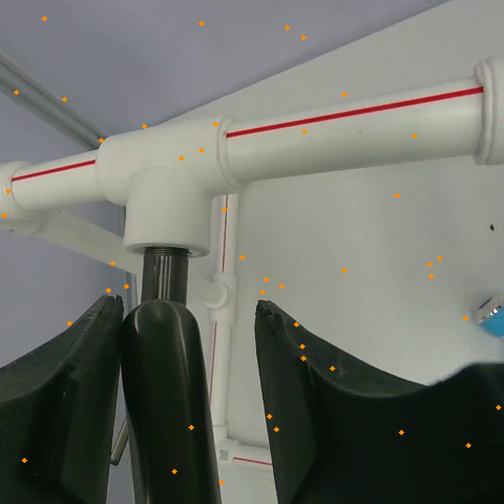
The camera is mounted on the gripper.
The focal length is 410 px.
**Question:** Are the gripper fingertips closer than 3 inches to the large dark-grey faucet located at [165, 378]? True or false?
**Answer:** True.

